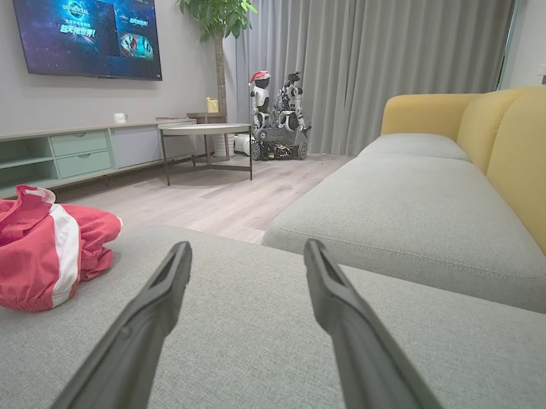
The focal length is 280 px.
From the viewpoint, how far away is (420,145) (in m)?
1.86

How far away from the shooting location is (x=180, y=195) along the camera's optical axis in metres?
2.05

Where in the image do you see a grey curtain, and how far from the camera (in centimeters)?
(379,57), 336.4 centimeters

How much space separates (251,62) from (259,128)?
107.5 centimetres

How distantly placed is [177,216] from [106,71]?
5.100 ft

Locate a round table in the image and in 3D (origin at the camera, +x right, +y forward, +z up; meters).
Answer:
[204, 129], at (-0.528, 2.155, 0.572)

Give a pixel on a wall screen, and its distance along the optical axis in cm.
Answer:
[87,36], 207.3 cm

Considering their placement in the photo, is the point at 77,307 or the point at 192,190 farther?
the point at 192,190

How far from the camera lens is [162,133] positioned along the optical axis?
2.20 metres

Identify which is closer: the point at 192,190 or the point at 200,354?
the point at 200,354

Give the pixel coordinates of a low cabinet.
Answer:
(38, 153)

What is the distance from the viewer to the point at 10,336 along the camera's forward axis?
0.859 ft

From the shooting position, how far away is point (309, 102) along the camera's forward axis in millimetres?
3795

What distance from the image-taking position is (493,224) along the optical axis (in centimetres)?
62.7

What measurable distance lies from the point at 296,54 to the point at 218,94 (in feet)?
3.65

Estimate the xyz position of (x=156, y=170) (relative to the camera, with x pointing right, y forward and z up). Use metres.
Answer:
(-1.234, 2.896, 0.366)

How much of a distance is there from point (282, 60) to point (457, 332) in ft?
13.22

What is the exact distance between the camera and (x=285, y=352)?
0.25 meters

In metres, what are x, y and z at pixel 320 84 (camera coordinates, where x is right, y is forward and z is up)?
(0.579, 3.690, 1.486)

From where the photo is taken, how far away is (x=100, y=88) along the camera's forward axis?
2.30m
